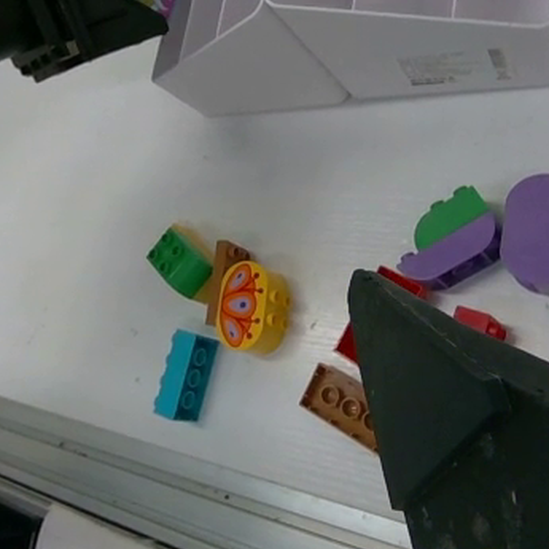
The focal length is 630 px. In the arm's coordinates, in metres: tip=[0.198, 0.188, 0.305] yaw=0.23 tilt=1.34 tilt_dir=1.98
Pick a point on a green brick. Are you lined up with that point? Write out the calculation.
Green brick: pixel (175, 258)
Where the gripper would land if lowered vertically: (487, 396)
Gap right in the image ≈ -0.195 m
Gap up in the image ≈ 0.110 m
Image right, in the arm's axes = (cos(yaw), sin(yaw)) = (cos(0.23), sin(0.23)) = (0.974, 0.228)
Image up, in the arm's axes = (-sin(yaw), cos(yaw)) = (-0.228, 0.974)
Move = gap right × image right + gap up × image up = -0.195 × (0.974, 0.228) + 0.110 × (-0.228, 0.974) = (-0.215, 0.063) m
Target = tip + move = (0.198, 0.188) + (-0.215, 0.063) = (-0.017, 0.251) m
Length of the move = √((-0.215)² + 0.063²) = 0.224 m
Lined up (within 0.02 m)? 0.224 ≥ 0.02, so no
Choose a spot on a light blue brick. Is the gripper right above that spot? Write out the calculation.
Light blue brick: pixel (194, 352)
Where the gripper would land if lowered vertically: (487, 396)
Gap right in the image ≈ -0.190 m
Gap up in the image ≈ 0.041 m
Image right, in the arm's axes = (cos(yaw), sin(yaw)) = (cos(0.23), sin(0.23)) = (0.974, 0.228)
Image up, in the arm's axes = (-sin(yaw), cos(yaw)) = (-0.228, 0.974)
Move = gap right × image right + gap up × image up = -0.190 × (0.974, 0.228) + 0.041 × (-0.228, 0.974) = (-0.194, -0.003) m
Target = tip + move = (0.198, 0.188) + (-0.194, -0.003) = (0.004, 0.185) m
Length of the move = √((-0.194)² + (-0.003)²) = 0.194 m
Lined up (within 0.02 m)? 0.194 ≥ 0.02, so no
